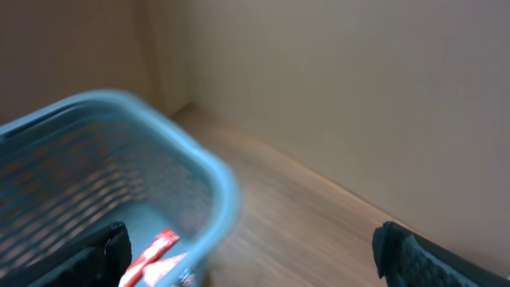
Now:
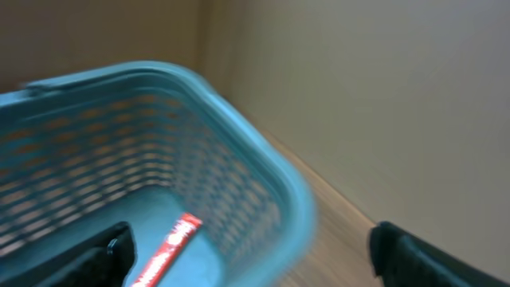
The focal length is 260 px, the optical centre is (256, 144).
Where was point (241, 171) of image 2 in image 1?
[186, 173]
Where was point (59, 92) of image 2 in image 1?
[3, 141]
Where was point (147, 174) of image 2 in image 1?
[120, 191]
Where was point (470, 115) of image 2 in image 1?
[399, 73]
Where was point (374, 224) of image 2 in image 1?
[351, 193]
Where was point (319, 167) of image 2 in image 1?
[291, 149]
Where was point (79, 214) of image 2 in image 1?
[65, 241]
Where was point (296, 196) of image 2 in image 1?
[224, 186]
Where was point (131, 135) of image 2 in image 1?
[91, 161]
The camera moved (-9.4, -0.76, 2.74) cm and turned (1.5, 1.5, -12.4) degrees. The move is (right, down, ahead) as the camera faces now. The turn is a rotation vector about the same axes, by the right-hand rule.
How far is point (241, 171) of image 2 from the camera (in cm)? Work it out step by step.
Same point in image 1: (186, 173)
Lens distortion: small
Without the rotation = (186, 173) rotated by (-1.5, -1.5, 12.4) degrees = (173, 163)
Shift in x = 173 - 241 = -68 px
Pixels from centre = 173 - 256 = -83 px
Depth = (focal length * move right - pixels from centre * move ahead) / shift = (260 * (-9.4) - (-83) * 2.74) / (-68) = (-2444 - (-227.42)) / (-68) = -2216.58 / (-68) = 32.6 cm
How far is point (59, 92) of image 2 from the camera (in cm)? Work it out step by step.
Same point in image 1: (3, 141)
Lens distortion: small
Without the rotation = (3, 141) rotated by (-1.5, -1.5, 12.4) degrees = (-4, 91)
Shift in x = -4 - 59 = -63 px
Pixels from centre = -4 - 256 = -260 px
Depth = (focal length * move right - pixels from centre * move ahead) / shift = (260 * (-9.4) - (-260) * 2.74) / (-63) = (-2444 - (-712.4)) / (-63) = -1731.6 / (-63) = 27.5 cm
